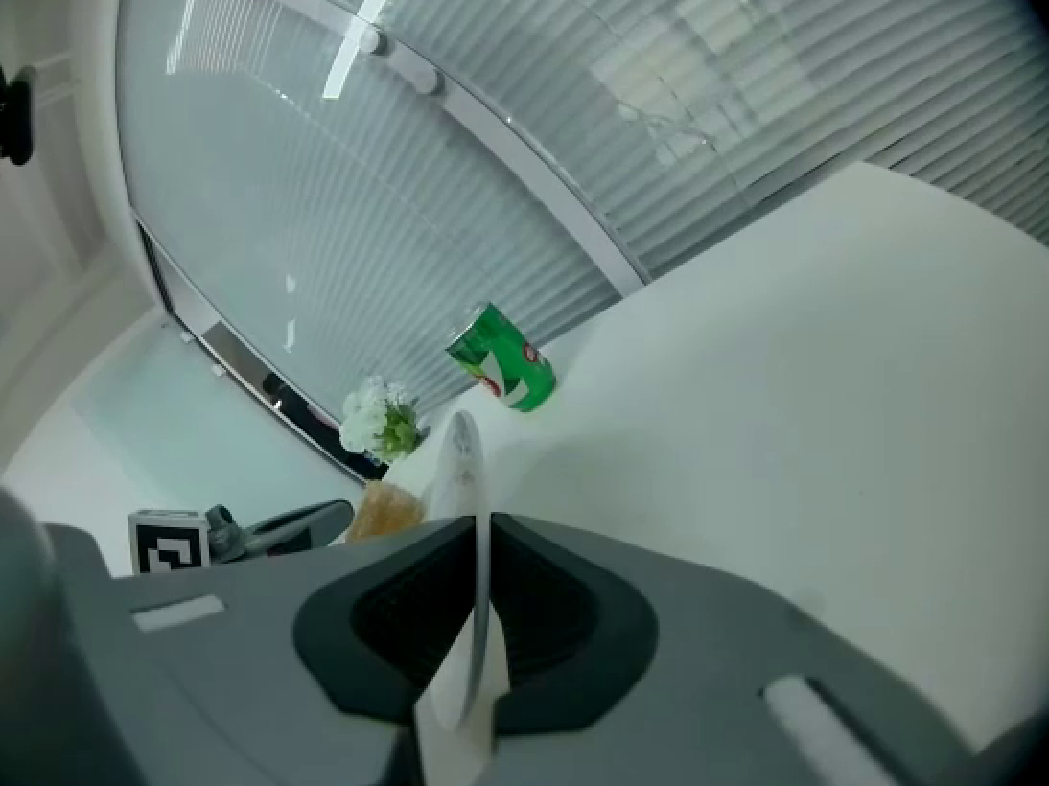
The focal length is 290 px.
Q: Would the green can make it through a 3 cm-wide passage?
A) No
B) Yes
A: A
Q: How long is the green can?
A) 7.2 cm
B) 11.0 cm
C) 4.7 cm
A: B
